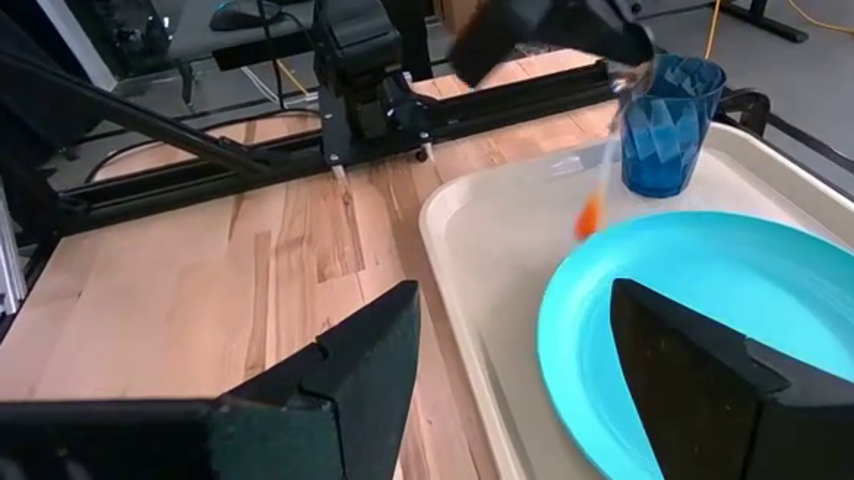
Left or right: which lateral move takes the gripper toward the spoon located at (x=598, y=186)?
right

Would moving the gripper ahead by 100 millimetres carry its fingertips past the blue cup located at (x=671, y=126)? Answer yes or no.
No

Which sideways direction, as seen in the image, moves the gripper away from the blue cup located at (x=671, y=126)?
left

